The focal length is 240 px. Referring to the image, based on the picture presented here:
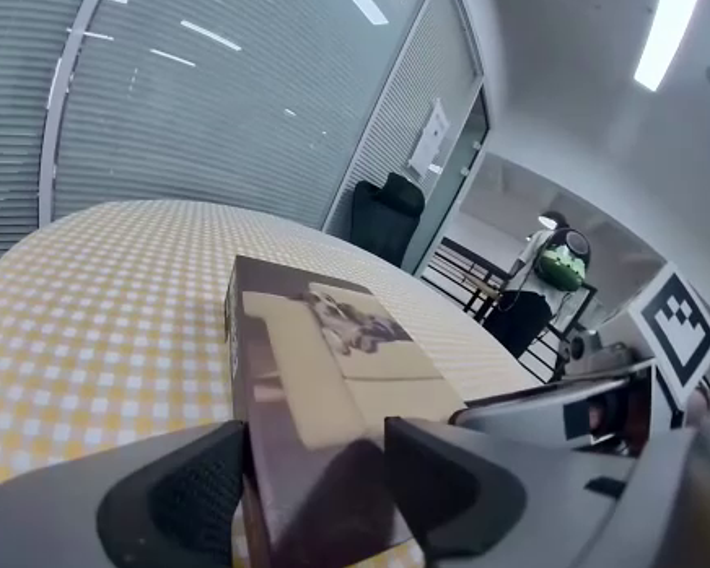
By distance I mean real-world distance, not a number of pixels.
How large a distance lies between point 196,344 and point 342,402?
14.2 centimetres

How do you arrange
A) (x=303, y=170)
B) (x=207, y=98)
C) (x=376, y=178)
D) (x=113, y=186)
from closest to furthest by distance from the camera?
(x=113, y=186), (x=207, y=98), (x=303, y=170), (x=376, y=178)

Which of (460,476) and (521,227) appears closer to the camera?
(460,476)

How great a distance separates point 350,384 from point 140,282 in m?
0.24

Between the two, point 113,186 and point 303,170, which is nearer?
point 113,186

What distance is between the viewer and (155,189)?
53.2 centimetres

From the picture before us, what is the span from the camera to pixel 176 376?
137mm

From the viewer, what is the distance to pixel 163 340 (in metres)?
0.16

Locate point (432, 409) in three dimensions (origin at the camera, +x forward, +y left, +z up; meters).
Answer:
(0.129, -0.045, -0.069)

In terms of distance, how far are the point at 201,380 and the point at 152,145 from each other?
68.5 centimetres

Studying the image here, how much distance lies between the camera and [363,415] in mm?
107

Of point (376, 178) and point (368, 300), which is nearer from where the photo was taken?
point (368, 300)

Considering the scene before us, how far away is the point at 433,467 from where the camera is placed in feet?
0.20

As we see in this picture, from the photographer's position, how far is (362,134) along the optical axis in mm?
1073

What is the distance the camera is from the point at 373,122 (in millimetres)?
1085

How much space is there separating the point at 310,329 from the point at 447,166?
2.84 metres

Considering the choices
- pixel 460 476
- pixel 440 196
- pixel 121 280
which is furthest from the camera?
pixel 440 196

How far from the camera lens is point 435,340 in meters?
0.44

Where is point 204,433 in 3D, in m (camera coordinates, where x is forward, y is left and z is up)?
(0.062, 0.048, -0.050)

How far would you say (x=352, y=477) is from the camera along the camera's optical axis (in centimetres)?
8.1

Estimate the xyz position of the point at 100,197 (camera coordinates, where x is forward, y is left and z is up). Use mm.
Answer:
(414, 636, 244)

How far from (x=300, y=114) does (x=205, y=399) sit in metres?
0.95

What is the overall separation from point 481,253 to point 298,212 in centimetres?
298.4
